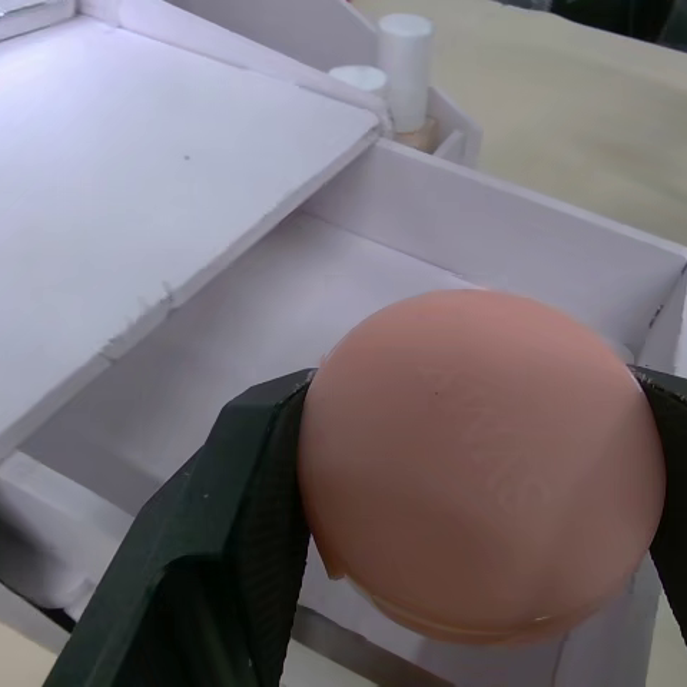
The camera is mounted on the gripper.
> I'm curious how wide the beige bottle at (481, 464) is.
About 0.051 meters
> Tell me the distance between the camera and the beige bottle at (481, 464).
About 0.073 meters
